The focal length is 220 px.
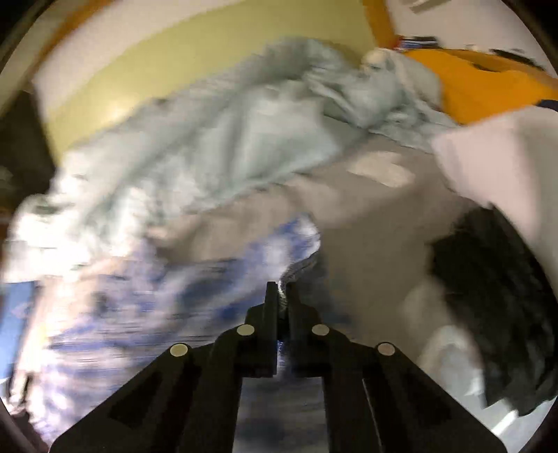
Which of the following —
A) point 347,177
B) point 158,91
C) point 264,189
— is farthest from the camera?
point 158,91

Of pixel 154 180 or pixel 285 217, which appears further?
pixel 154 180

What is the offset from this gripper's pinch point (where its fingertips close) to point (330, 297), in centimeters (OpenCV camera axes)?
(4.6, 2.2, 5.5)

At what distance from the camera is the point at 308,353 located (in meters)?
0.069

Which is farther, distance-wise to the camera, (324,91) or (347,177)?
(324,91)

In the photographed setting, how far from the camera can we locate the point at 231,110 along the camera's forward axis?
0.370 metres

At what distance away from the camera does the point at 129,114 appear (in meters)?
0.371

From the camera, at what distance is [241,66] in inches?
14.88

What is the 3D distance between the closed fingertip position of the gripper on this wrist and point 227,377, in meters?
0.077

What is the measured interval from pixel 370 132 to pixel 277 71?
0.279 metres

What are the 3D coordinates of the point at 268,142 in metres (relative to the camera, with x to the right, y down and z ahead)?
(-0.017, -0.164, 0.366)

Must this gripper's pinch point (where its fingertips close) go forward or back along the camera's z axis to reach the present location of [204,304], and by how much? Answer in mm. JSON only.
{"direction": "forward", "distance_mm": 75}

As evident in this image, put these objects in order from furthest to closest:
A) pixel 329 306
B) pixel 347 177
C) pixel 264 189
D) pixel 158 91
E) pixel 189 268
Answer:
pixel 158 91 > pixel 264 189 > pixel 347 177 > pixel 189 268 > pixel 329 306

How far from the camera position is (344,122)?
16.12 inches

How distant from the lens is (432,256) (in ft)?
0.508

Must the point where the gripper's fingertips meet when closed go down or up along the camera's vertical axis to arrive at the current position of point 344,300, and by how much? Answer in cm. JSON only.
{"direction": "down", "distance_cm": 2.3}

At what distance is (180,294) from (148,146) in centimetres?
31.3

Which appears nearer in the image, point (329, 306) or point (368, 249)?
point (329, 306)

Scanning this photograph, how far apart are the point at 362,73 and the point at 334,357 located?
2.128 feet

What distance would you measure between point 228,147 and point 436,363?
1.374 ft

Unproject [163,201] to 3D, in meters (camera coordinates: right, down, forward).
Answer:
(-0.214, -0.059, 0.361)

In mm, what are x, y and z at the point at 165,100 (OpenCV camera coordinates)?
(-246, -291, 356)

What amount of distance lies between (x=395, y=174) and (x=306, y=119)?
0.613 ft

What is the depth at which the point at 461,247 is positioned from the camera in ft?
0.409

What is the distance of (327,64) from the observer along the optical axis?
0.509 meters

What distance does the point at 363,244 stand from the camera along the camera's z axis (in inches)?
8.70

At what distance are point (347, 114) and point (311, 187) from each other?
23.1 centimetres
